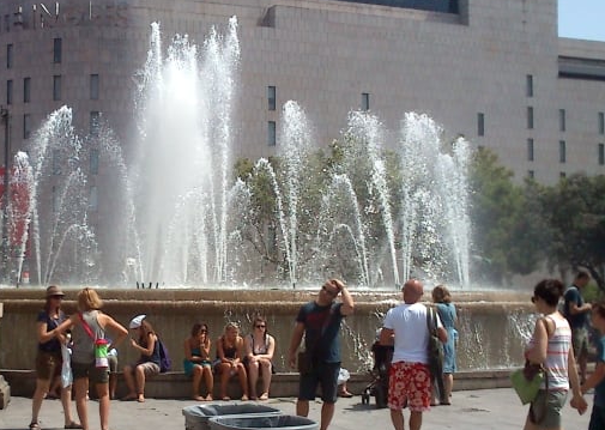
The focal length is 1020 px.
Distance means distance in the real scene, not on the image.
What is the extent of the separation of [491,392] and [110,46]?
53113 millimetres

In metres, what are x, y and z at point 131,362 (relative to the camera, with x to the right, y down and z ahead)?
(-2.36, 2.03, 14.11)

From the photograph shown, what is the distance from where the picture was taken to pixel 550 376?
7.36 m

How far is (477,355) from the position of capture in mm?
15902

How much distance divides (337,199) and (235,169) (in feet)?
27.6

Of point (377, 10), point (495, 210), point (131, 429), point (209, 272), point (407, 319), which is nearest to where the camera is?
point (407, 319)

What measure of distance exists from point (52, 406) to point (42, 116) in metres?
54.0

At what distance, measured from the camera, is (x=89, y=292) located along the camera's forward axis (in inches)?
422

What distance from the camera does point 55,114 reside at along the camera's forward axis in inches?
2470

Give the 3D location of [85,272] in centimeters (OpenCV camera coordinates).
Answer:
(-1258, 334, 5951)

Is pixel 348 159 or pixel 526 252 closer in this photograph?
pixel 348 159

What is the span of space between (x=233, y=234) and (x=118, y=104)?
58.9 feet

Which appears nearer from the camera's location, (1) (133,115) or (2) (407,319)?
(2) (407,319)

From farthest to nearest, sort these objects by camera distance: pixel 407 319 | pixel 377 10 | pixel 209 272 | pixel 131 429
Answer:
pixel 377 10
pixel 209 272
pixel 131 429
pixel 407 319

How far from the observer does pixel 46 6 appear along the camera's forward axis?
64994 mm

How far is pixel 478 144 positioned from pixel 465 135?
1239 millimetres

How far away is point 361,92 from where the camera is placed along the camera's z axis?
70.2 metres

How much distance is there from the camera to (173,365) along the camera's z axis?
1439cm

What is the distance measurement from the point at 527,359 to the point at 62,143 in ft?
205

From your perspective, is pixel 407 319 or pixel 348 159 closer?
pixel 407 319

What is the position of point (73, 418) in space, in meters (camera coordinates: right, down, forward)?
(-2.63, 2.34, 11.76)

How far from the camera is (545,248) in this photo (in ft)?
194

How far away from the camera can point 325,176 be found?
1910 inches
